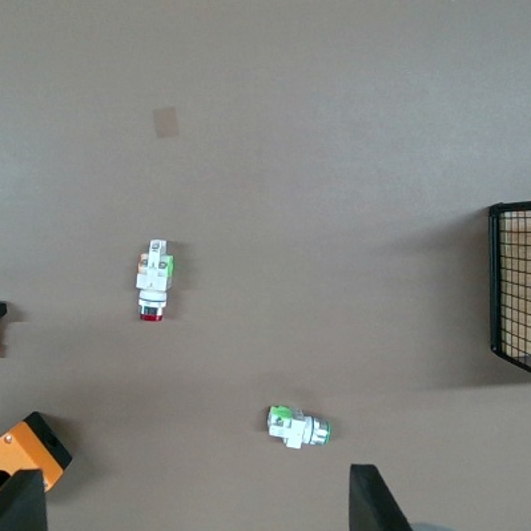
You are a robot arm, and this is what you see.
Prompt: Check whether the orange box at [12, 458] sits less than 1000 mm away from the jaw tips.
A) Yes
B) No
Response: A)

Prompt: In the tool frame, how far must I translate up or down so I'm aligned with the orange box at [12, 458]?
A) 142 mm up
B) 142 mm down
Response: B)

